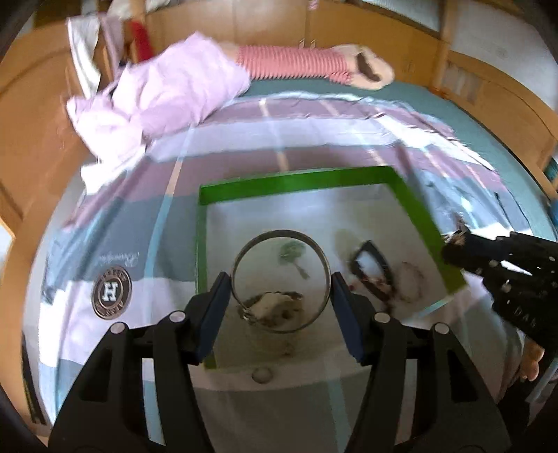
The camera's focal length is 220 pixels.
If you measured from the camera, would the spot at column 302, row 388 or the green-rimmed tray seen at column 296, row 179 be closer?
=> the spot at column 302, row 388
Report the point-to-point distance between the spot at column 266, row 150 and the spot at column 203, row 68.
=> 36.2 centimetres
